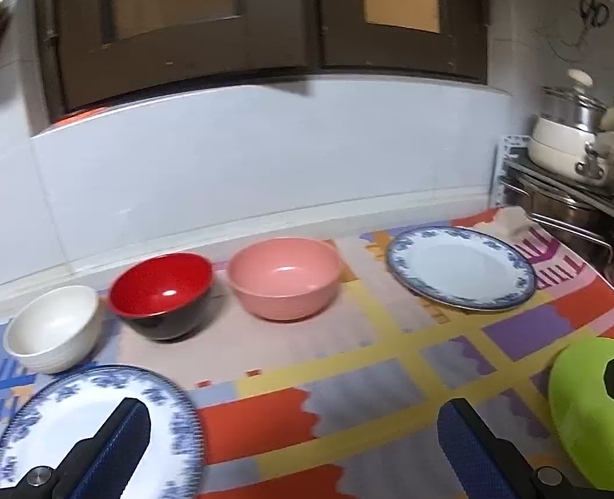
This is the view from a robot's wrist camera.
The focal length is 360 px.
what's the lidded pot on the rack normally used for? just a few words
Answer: cooking food
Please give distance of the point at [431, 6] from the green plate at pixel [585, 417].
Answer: 25.7 inches
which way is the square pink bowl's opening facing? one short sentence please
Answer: the pink bowl is actually round, not square, and its opening faces up.
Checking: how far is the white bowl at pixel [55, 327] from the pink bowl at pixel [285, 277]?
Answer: 11.7 inches
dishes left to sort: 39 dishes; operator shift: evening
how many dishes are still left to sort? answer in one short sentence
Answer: there are 39 dishes left to sort.
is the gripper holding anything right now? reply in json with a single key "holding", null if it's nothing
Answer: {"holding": null}
